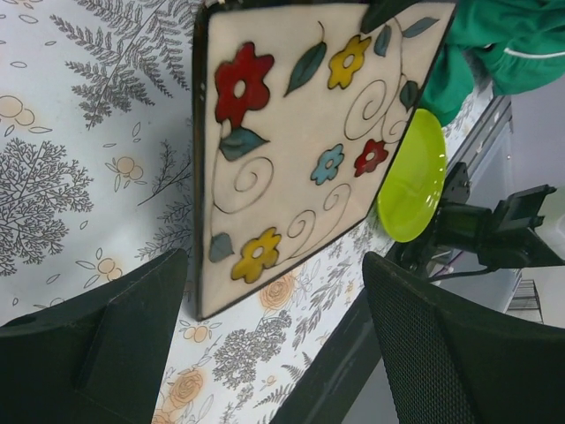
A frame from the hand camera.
**With a reach of 17 inches from the fingertips, would the gripper be unable to touch the small lime green plate at (409, 196) without moving the arm? Return a boolean.**
false

**In the picture, would the green garment at (516, 35) be moved right or left to get to the small lime green plate at (409, 196)?**
left

**Direction in the image for moving the small lime green plate at (409, 196) to the green garment at (516, 35)? Answer up or down.**
up

